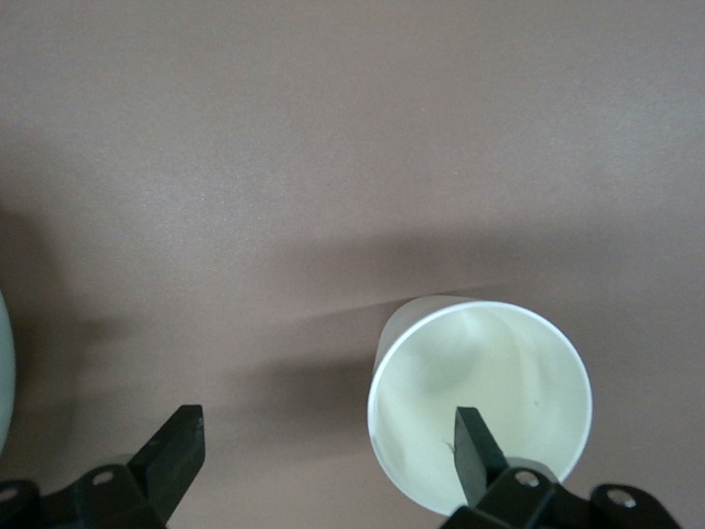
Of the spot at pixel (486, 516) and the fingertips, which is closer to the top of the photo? The fingertips are closer to the top edge than the spot at pixel (486, 516).
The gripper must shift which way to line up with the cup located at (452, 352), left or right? My answer: right.
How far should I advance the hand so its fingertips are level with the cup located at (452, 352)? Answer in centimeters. 6.3cm in the pointing direction.
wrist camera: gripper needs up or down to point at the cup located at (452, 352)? The gripper should go up.
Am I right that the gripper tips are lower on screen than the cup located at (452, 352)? Yes.
